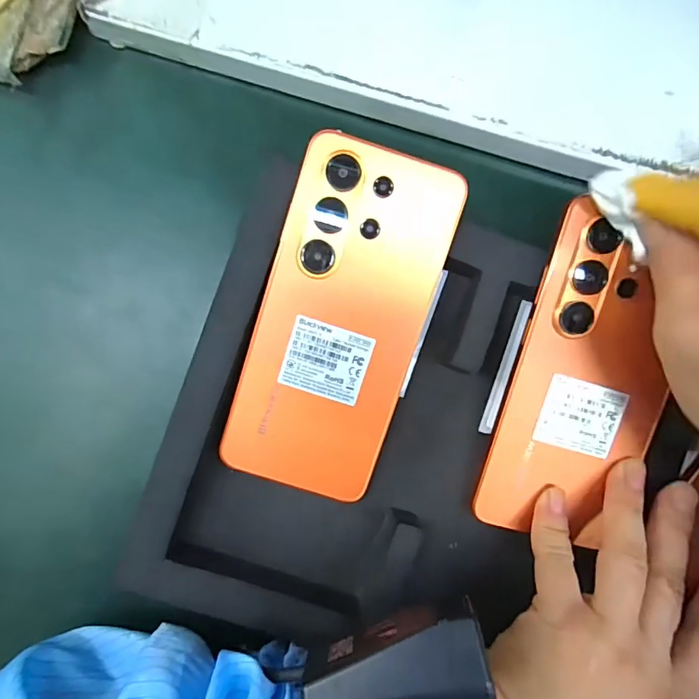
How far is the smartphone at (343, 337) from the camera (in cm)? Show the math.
Edges: (395, 150), (292, 487)
Physical size across the line of sight ≈ 17.0 cm
Size in pixels = √((395 − 292)² + (487 − 150)²) = 352 px
Focal length ≈ 470 px
Distance from the camera = focal length × physical size ÷ size in pixels = 470 × 17.0 ÷ 352 = 22.7 cm
